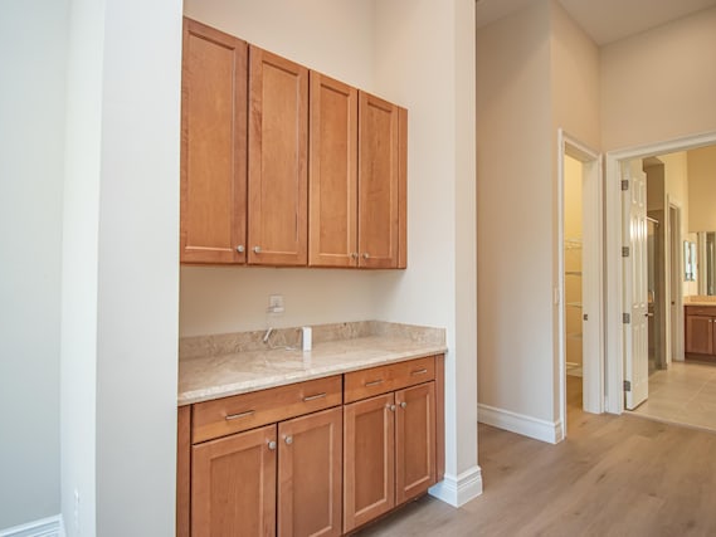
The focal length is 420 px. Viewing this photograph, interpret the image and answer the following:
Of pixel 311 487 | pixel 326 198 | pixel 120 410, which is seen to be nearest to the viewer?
pixel 120 410

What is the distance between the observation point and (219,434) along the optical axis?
1.50 metres

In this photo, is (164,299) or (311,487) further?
(311,487)

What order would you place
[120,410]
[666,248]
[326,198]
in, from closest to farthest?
[120,410], [326,198], [666,248]

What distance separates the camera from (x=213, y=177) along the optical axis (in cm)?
175

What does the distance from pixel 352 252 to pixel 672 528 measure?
7.04 feet

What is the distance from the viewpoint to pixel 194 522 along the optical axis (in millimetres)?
1440

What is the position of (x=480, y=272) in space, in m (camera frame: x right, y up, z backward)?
(1.09, -0.03, -3.68)

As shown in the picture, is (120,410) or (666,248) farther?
(666,248)

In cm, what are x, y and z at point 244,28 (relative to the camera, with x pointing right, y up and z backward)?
(-60, 128, -223)

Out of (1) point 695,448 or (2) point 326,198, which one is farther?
(1) point 695,448

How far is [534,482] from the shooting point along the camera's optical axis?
256 cm

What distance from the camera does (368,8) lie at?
2.85 meters

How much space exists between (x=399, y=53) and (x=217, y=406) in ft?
7.67

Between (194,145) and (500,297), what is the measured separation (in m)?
2.72

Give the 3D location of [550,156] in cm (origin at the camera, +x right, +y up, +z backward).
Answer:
(149, 86, -319)

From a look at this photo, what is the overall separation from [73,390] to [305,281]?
1.24 metres

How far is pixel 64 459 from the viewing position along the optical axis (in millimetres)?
1901

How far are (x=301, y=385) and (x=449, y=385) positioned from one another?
38.6 inches

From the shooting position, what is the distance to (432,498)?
7.71ft

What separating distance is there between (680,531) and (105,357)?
2704mm

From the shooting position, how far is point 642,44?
3697 mm

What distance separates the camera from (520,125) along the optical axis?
3384mm
